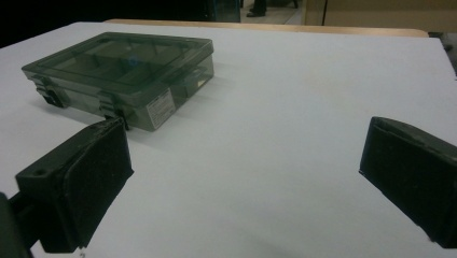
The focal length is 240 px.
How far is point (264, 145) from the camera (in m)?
0.201
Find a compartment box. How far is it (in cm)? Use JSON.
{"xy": [128, 75], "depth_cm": 24.3}
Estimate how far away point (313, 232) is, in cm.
13.9
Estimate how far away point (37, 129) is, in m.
0.260
